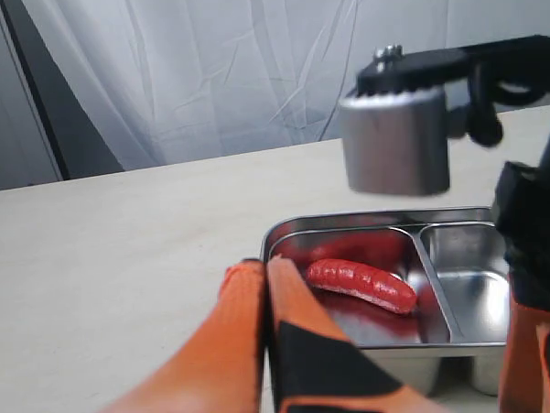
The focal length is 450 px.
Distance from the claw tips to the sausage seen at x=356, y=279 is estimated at 28.5 cm.
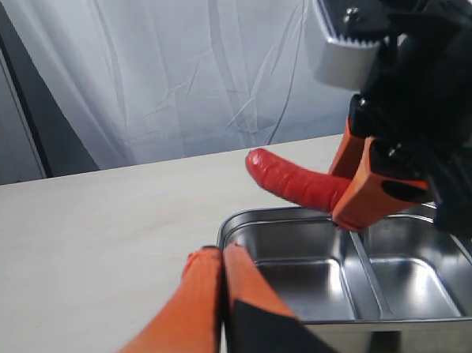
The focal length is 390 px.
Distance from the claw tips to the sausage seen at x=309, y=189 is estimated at 12.8 cm.
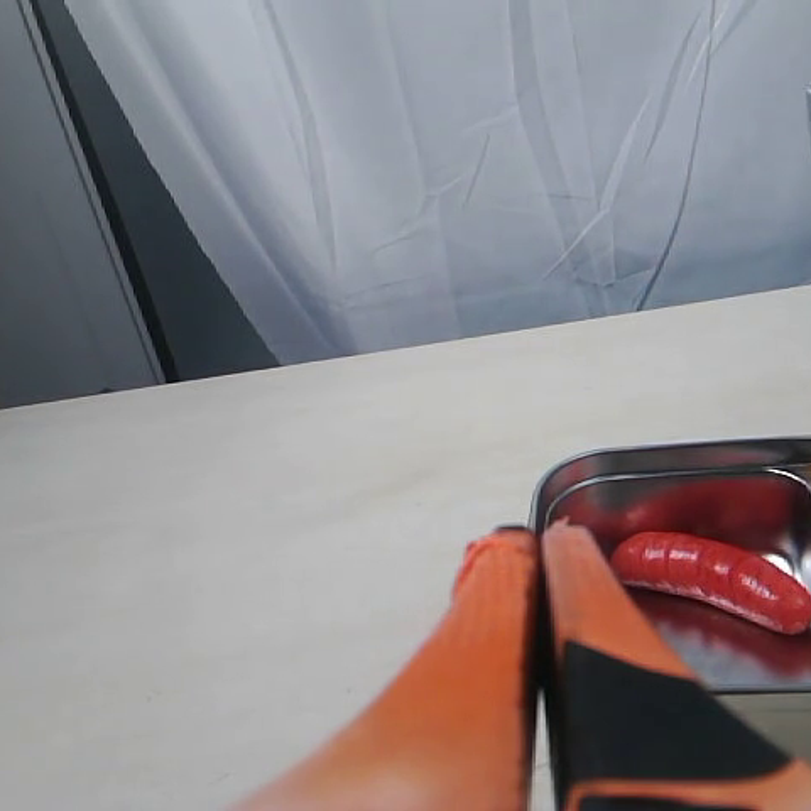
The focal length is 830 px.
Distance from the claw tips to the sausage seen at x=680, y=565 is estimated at 28.8 cm.
